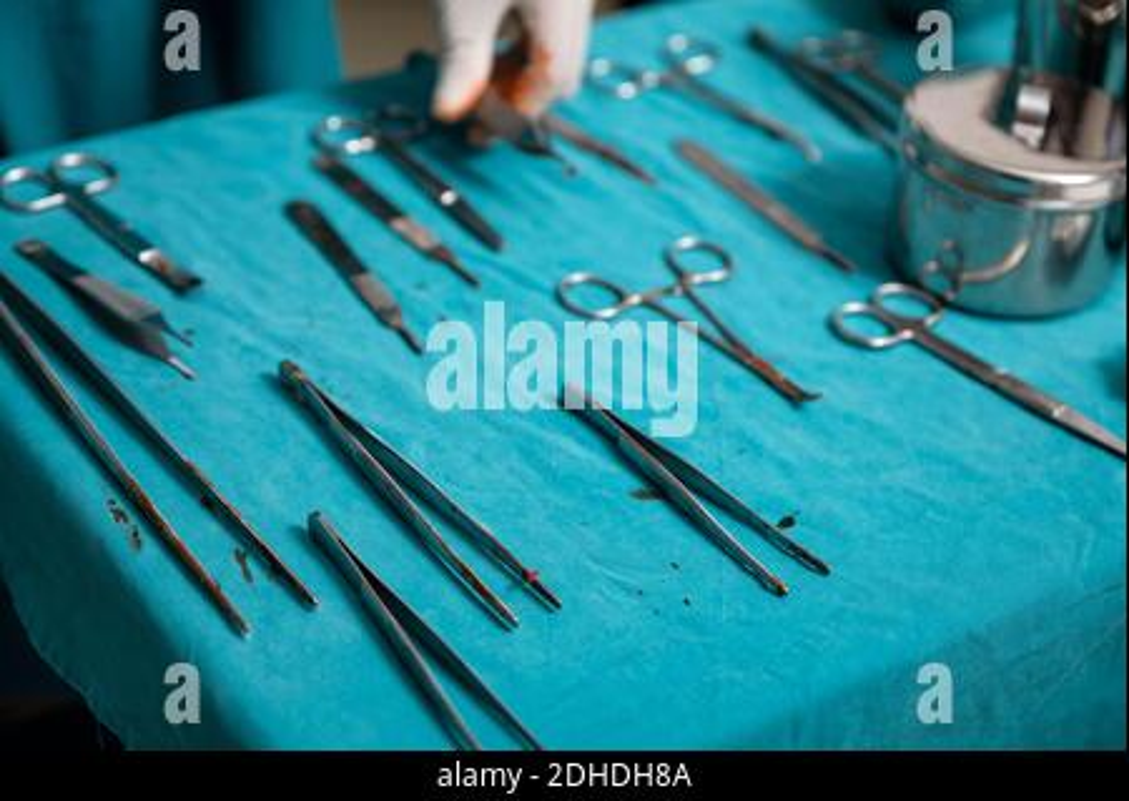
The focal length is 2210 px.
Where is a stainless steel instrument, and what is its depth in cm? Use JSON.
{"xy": [688, 295], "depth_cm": 99.1}
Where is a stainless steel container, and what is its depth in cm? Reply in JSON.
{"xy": [1009, 194], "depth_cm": 95.4}
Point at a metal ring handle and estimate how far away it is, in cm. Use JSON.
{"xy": [871, 315], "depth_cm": 98.6}
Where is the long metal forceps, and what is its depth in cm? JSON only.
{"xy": [420, 485], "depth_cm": 87.7}
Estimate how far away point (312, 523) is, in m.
0.855
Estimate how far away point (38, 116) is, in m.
1.186
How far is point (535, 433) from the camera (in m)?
0.908
